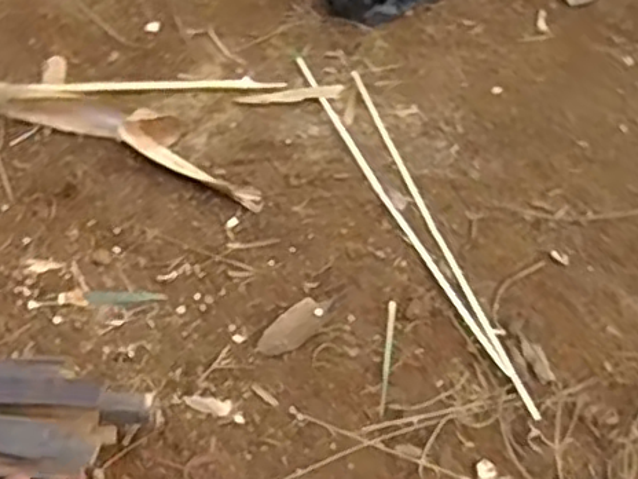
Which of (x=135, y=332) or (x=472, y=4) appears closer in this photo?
(x=135, y=332)

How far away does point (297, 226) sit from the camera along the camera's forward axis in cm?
124.4

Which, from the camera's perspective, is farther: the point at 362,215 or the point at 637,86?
the point at 637,86

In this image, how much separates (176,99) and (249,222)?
29.1 centimetres

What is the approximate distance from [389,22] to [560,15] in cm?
35.4

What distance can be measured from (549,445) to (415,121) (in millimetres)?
624

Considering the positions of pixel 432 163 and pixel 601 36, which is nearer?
pixel 432 163

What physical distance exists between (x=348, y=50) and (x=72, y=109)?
528 millimetres

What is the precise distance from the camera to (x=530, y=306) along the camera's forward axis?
3.791 ft

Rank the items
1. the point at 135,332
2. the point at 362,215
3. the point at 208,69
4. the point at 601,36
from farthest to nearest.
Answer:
1. the point at 601,36
2. the point at 208,69
3. the point at 362,215
4. the point at 135,332

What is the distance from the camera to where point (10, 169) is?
127.5 cm

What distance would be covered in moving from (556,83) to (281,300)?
743mm

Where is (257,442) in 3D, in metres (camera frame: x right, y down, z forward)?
(-0.076, 0.252, 0.996)

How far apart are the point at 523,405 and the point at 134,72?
89.7 centimetres

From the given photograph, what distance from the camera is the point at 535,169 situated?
135.6cm

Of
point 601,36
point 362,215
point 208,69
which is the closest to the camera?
point 362,215

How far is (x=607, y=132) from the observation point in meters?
1.432

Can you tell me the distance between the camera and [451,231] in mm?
1253

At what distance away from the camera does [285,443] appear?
0.996 meters

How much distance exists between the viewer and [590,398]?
1058mm

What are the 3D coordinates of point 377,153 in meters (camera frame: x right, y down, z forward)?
(0.098, -0.145, 1.360)

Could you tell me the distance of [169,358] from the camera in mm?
1071

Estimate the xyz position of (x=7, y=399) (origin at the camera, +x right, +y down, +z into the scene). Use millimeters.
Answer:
(-350, 180, 888)
